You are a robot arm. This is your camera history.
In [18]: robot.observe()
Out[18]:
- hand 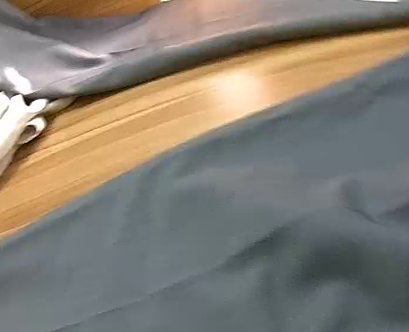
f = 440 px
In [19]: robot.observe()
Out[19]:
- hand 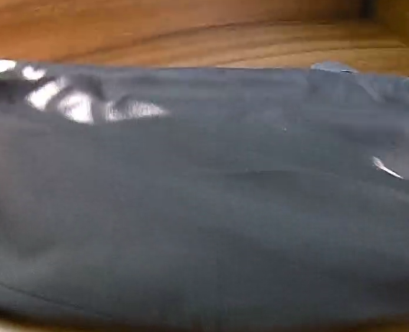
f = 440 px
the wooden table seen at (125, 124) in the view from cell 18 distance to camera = 33.7 centimetres
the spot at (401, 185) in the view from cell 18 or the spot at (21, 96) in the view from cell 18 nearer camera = The spot at (401, 185) in the view from cell 18
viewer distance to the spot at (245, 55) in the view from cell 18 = 35.5 centimetres
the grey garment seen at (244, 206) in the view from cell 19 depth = 26.5 centimetres
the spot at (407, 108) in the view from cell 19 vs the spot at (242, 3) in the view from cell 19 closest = The spot at (407, 108) in the view from cell 19
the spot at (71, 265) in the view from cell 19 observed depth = 22.9 centimetres
